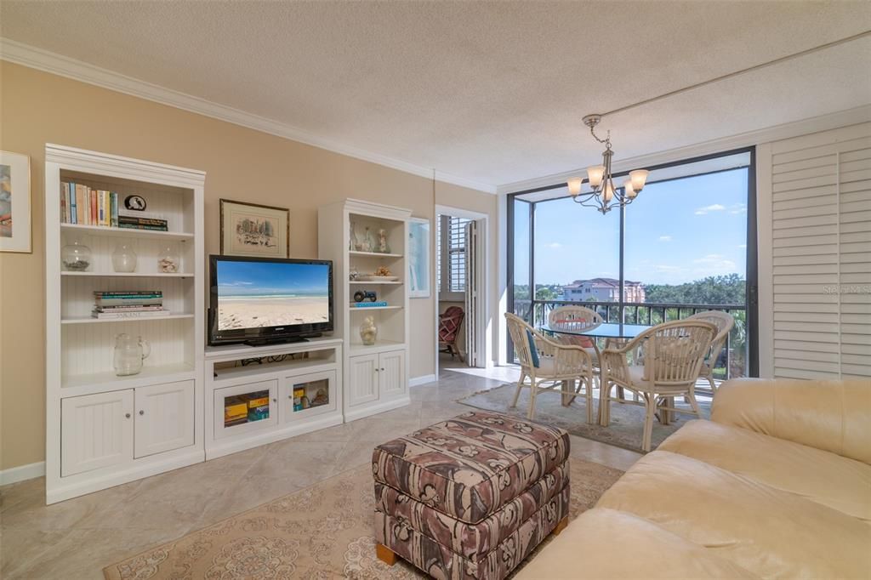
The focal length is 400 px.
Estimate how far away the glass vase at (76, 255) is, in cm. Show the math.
Edge pixels: (76, 239), (76, 271)
True size ~ 19.7 cm
Apparent size = 271 - 239 = 32 px
Distance = focal length * true size / apparent size = 400 * 19.7 / 32 = 246.2 cm
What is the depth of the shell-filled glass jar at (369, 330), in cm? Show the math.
Edge pixels: (368, 316), (368, 345)
True size ~ 29.3 cm
Apparent size = 345 - 316 = 29 px
Distance = focal length * true size / apparent size = 400 * 29.3 / 29 = 404.1 cm
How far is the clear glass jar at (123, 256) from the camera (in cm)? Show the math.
Edge pixels: (124, 243), (124, 273)
True size ~ 18.9 cm
Apparent size = 273 - 243 = 30 px
Distance = focal length * true size / apparent size = 400 * 18.9 / 30 = 252.0 cm
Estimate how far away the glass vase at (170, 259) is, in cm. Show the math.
Edge pixels: (169, 245), (169, 273)
True size ~ 20.4 cm
Apparent size = 273 - 245 = 28 px
Distance = focal length * true size / apparent size = 400 * 20.4 / 28 = 291.4 cm
